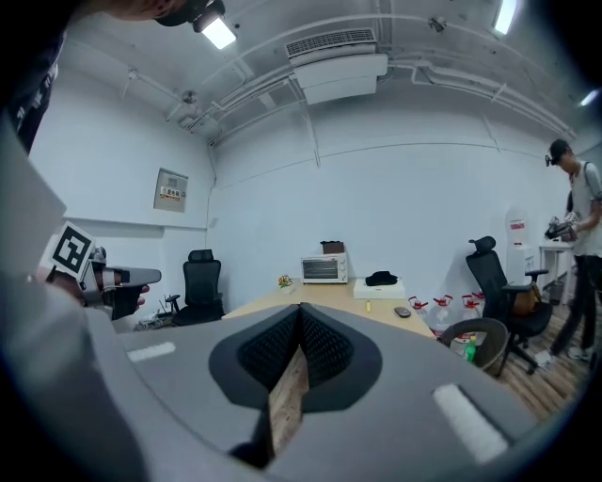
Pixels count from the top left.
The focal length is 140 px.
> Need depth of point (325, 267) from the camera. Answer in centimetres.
About 122.3 centimetres
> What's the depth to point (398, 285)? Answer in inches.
About 30.5 inches
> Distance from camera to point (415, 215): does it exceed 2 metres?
No
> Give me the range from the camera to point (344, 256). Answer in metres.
About 1.158 metres
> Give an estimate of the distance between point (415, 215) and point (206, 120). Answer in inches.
About 117.1 inches
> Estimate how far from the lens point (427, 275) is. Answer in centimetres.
About 111.9 centimetres
